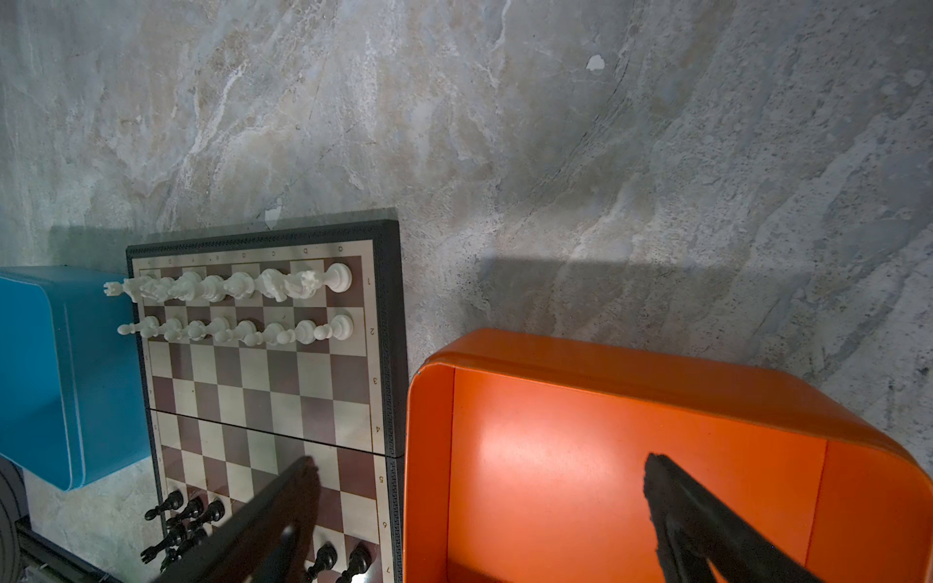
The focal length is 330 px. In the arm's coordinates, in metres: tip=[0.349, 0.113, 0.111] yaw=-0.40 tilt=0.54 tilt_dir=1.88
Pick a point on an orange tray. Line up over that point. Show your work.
Orange tray: at (539, 420)
Spot straight below the gripper: (539, 367)
Gap right in the picture ≈ 0.000 m
Gap up in the picture ≈ -0.028 m
Picture right, in the arm's axes = (cos(yaw), sin(yaw)) = (cos(-0.40), sin(-0.40)) = (0.921, -0.389)
Picture up, in the arm's axes = (-sin(yaw), cos(yaw)) = (0.389, 0.921)
Move = gap right × picture right + gap up × picture up = 0.000 × (0.921, -0.389) + (-0.028) × (0.389, 0.921) = (-0.011, -0.026) m
New position = tip + move = (0.349, 0.113) + (-0.011, -0.026) = (0.338, 0.087) m
Distance to move = √((-0.011)² + (-0.026)²) = 0.028 m
Lined up already (within 0.02 m)? 0.028 ≥ 0.02, so no
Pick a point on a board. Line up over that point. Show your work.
Board: at (244, 409)
Spot straight below the gripper: (539, 367)
Gap right in the picture ≈ -0.235 m
Gap up in the picture ≈ -0.054 m
Picture right, in the arm's axes = (cos(yaw), sin(yaw)) = (cos(-0.40), sin(-0.40)) = (0.921, -0.389)
Picture up, in the arm's axes = (-sin(yaw), cos(yaw)) = (0.389, 0.921)
Move = gap right × picture right + gap up × picture up = -0.235 × (0.921, -0.389) + (-0.054) × (0.389, 0.921) = (-0.237, 0.042) m
New position = tip + move = (0.349, 0.113) + (-0.237, 0.042) = (0.112, 0.155) m
Distance to move = √((-0.237)² + 0.042²) = 0.241 m
Lined up already (within 0.02 m)? 0.241 ≥ 0.02, so no
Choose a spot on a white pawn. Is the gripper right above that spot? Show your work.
White pawn: at (150, 322)
Spot straight below the gripper: (539, 367)
Gap right in the picture ≈ -0.341 m
Gap up in the picture ≈ 0.008 m
Picture right, in the arm's axes = (cos(yaw), sin(yaw)) = (cos(-0.40), sin(-0.40)) = (0.921, -0.389)
Picture up, in the arm's axes = (-sin(yaw), cos(yaw)) = (0.389, 0.921)
Move = gap right × picture right + gap up × picture up = -0.341 × (0.921, -0.389) + 0.008 × (0.389, 0.921) = (-0.311, 0.140) m
New position = tip + move = (0.349, 0.113) + (-0.311, 0.140) = (0.038, 0.253) m
Distance to move = √((-0.311)² + 0.140²) = 0.341 m
Lined up (within 0.02 m)? 0.341 ≥ 0.02, so no
